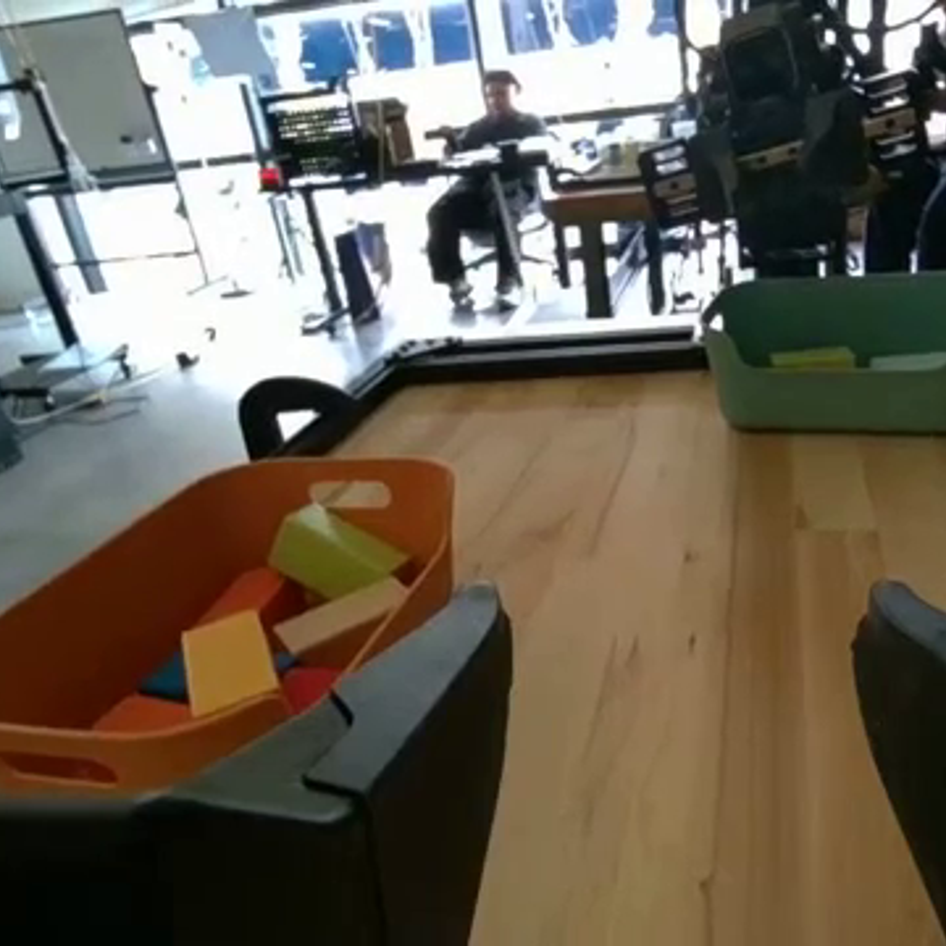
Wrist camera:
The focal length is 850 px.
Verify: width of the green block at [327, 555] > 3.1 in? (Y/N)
N.
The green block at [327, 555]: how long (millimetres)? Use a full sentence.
Along its longest axis, the green block at [327, 555] measures 51 mm.
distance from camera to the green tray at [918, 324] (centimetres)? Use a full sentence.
The z-distance from the camera to the green tray at [918, 324] is 54.4 cm.
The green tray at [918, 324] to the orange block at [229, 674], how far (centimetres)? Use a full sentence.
Measured in 3D, the distance from the green tray at [918, 324] to the orange block at [229, 674] is 44.7 cm.
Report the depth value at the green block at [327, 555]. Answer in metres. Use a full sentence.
In camera coordinates, the green block at [327, 555] has a depth of 0.396 m.
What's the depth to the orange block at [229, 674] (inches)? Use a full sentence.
In this image, the depth of the orange block at [229, 674] is roughly 11.9 in.
